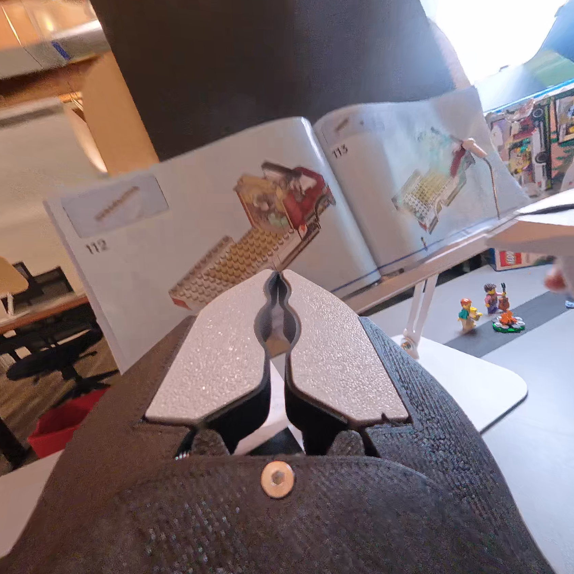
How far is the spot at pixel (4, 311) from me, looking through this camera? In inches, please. 56.7 in, roughly.
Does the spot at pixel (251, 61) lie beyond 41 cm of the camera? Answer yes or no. no
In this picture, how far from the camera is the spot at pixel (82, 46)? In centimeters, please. It's 226.3 cm away.
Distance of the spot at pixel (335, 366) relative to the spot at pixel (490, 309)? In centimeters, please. That's roughly 43.3 cm.
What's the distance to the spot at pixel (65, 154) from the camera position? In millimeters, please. Estimated at 3586 mm.
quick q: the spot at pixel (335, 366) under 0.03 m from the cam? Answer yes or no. no
